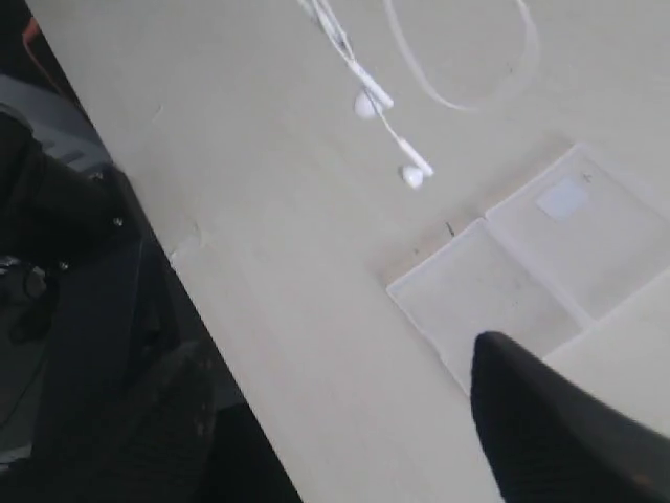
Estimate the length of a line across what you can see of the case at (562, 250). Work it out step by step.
Actual size ≈ 18.9 cm
Edge pixels: (435, 347), (643, 190)
Size in the image = √((643 - 435)² + (347 - 190)²) = 261 px
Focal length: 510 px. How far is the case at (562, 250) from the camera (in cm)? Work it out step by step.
Depth = focal length × actual size / size in the image = 510 × 18.9 / 261 = 36.9 cm
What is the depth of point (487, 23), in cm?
47.9
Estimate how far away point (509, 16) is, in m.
0.473
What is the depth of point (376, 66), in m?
0.507
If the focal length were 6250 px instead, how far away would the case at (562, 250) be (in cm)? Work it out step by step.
Depth = focal length × actual size / size in the image = 6250 × 18.9 / 261 = 452.6 cm
